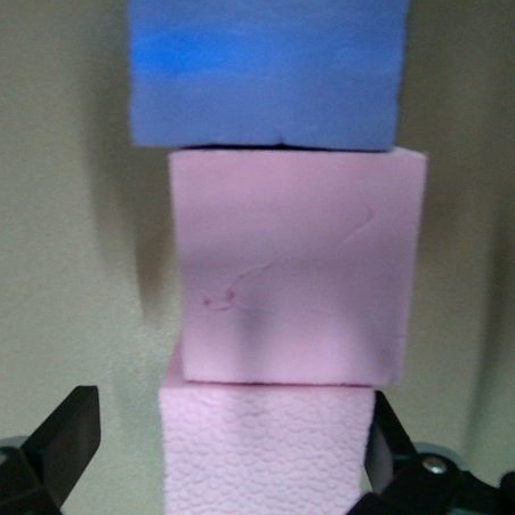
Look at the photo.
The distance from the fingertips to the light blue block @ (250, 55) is 4.9 inches.
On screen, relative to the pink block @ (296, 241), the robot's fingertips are lower.
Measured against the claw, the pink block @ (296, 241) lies right.
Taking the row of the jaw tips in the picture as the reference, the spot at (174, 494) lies below it.
